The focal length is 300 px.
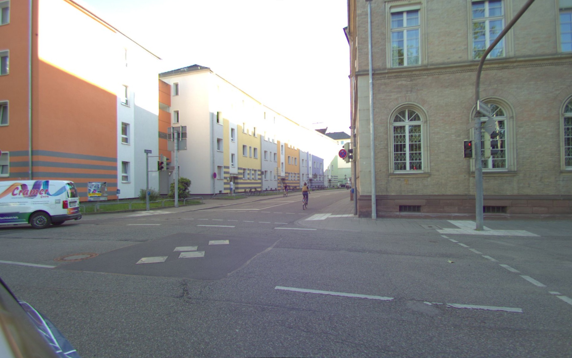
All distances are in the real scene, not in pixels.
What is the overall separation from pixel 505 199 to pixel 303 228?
7747 mm

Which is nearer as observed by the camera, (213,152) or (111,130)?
(111,130)

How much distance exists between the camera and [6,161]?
16189 mm

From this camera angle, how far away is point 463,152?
11.6m

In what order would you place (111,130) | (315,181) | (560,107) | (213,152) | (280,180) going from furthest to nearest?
(315,181), (280,180), (213,152), (111,130), (560,107)

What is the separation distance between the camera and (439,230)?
31.5 feet

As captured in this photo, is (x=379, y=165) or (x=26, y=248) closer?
(x=26, y=248)

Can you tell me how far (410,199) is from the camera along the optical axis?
11892mm

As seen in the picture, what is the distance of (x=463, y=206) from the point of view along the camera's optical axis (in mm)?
11483

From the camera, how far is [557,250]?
260 inches

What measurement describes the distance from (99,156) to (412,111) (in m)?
19.0

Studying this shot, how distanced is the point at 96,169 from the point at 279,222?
13953mm

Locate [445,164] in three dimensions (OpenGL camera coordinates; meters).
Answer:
(6.46, 0.52, -11.72)

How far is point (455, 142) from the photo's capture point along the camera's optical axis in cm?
1165

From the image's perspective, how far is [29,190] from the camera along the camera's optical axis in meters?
10.9

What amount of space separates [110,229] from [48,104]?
10.5m

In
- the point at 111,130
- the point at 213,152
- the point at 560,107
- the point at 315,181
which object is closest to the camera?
the point at 560,107

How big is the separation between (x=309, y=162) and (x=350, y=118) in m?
36.6

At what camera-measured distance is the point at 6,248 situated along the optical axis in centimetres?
725

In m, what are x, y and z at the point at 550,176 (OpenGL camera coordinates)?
(9.86, 0.07, -10.90)

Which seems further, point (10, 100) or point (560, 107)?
point (10, 100)

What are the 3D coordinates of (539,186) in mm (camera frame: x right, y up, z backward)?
(9552, -296, -10982)

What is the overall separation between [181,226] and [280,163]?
36968 mm
